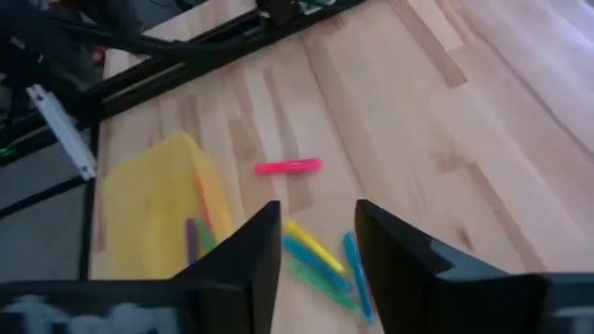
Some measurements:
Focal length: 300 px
Operator: Suppose two copies of the yellow bin near [151, 195] slid sideways at the same speed in opposite directions. Which way, right or left, is the one that exits the photo first going?
Robot: Left
Operator: If y counts upward from the bottom of the image, does min(y of the green marker near [300, 270], y of the pink marker near [310, 165]) equal the y of the green marker near [300, 270]?
Robot: Yes
Operator: If the photo is trimmed a little at a time from the top, which of the pink marker near [310, 165] or the green marker near [300, 270] gets cut off first?
Robot: The pink marker
Operator: If you were aiming the camera, would you swing it left or right to put the yellow bin near [151, 195] dead centre?
Robot: Left
